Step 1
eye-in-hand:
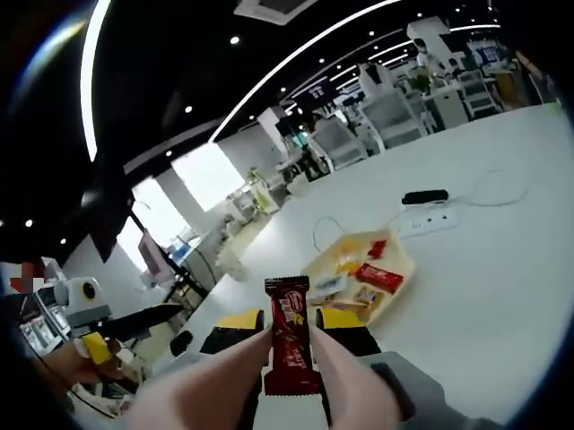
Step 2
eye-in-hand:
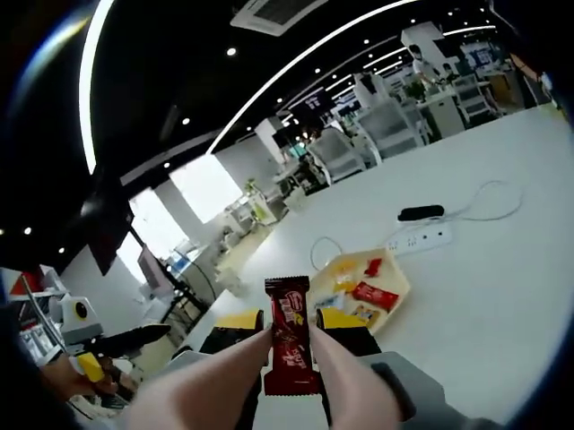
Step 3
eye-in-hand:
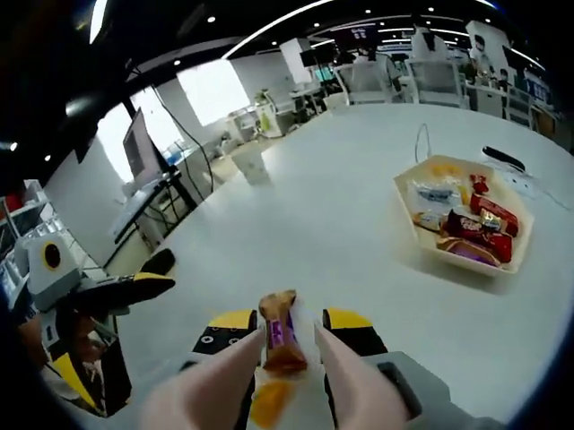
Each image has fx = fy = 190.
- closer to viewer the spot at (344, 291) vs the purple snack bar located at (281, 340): the purple snack bar located at (281, 340)
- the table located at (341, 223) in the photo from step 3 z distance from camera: 24.2cm
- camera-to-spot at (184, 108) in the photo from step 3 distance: 341.6cm
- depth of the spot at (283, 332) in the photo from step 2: 11.2cm
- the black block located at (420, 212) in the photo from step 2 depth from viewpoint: 34.8cm
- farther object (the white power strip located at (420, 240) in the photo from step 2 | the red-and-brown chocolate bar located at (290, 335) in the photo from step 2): the white power strip
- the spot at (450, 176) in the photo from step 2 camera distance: 37.4cm
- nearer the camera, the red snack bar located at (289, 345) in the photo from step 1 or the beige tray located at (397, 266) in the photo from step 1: the red snack bar
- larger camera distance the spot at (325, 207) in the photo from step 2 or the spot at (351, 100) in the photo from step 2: the spot at (351, 100) in the photo from step 2
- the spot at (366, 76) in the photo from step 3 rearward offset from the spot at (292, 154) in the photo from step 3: 81.3cm
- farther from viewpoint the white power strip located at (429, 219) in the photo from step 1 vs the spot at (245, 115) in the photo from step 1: the spot at (245, 115) in the photo from step 1
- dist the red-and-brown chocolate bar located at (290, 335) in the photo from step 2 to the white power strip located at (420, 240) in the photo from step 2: 32.3cm
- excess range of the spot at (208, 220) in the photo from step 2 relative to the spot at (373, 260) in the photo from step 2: 443.2cm
